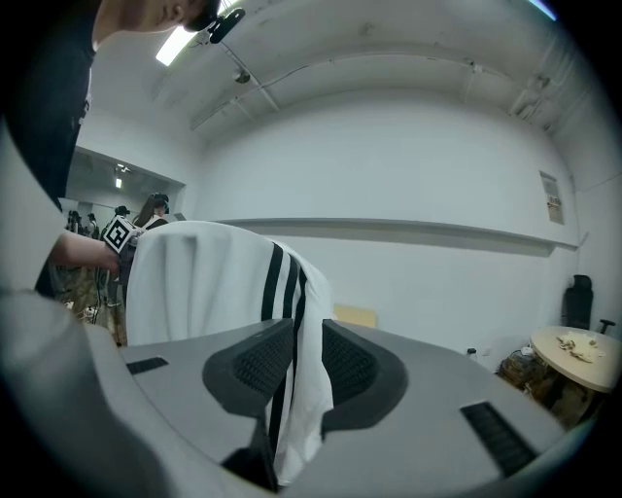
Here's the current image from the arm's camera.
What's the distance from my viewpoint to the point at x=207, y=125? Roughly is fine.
That's 1.84 m.

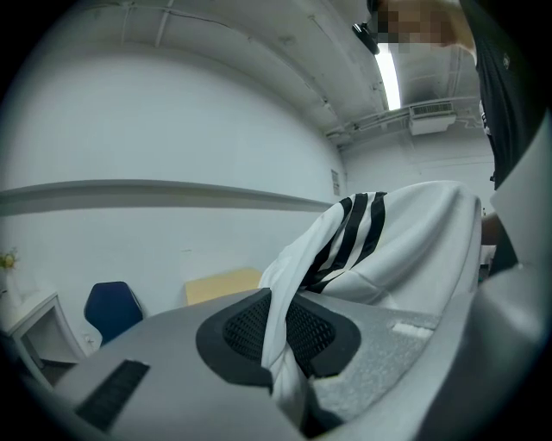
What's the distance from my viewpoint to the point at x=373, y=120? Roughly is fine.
That's 2.00 m.

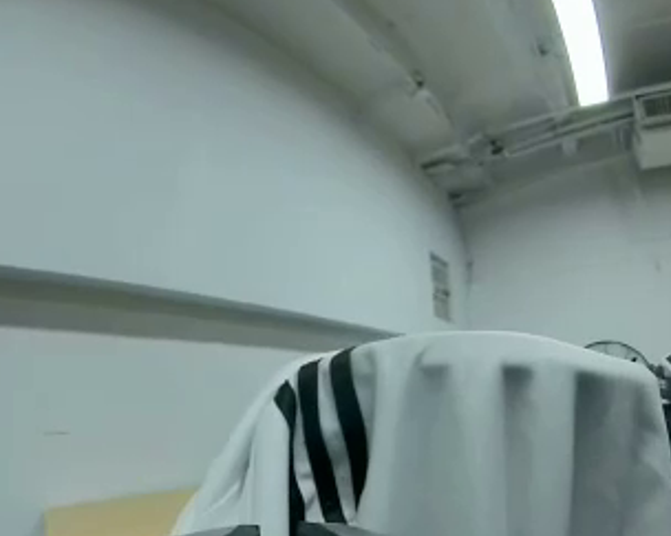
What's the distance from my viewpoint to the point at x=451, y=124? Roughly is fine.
That's 2.75 m.

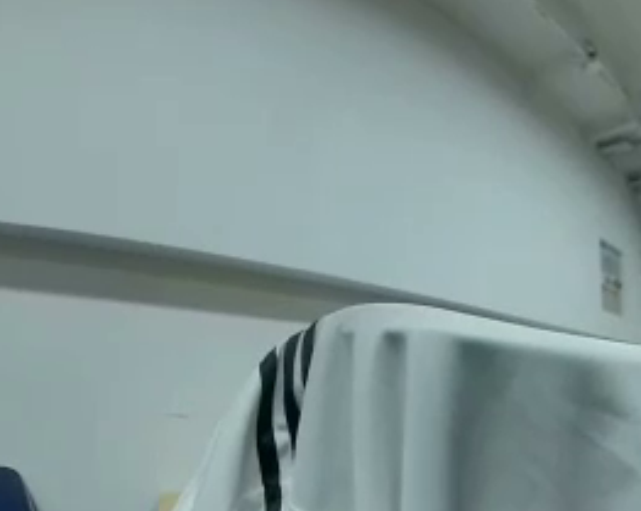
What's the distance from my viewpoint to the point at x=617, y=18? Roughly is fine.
That's 1.72 m.

